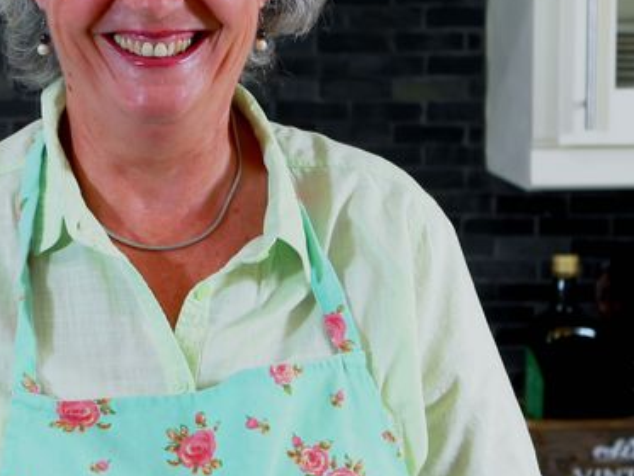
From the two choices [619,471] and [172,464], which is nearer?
[172,464]

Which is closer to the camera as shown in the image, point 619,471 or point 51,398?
point 51,398

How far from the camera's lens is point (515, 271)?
307 cm

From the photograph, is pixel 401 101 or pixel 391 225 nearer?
pixel 391 225

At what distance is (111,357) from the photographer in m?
1.68

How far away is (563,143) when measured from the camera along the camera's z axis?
2.68 metres

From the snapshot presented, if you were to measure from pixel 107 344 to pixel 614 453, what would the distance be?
130cm

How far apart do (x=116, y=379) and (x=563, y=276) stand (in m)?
1.35

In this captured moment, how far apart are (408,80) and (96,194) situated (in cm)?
131

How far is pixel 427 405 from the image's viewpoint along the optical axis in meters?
1.71

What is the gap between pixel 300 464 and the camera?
1671 mm

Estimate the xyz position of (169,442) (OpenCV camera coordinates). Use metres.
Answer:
(-0.11, 0.16, 1.65)

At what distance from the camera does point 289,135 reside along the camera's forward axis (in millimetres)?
1822

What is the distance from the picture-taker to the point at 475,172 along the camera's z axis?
304cm

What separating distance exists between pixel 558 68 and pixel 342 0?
0.43m

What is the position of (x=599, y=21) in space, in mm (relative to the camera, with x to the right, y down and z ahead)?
(340, -262, 2657)

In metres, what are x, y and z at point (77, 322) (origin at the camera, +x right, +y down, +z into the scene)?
(-0.19, 0.07, 1.69)

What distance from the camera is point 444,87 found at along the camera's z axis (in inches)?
119

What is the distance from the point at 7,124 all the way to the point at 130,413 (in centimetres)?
135

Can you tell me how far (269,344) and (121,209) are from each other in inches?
6.6

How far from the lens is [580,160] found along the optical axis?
2698 millimetres
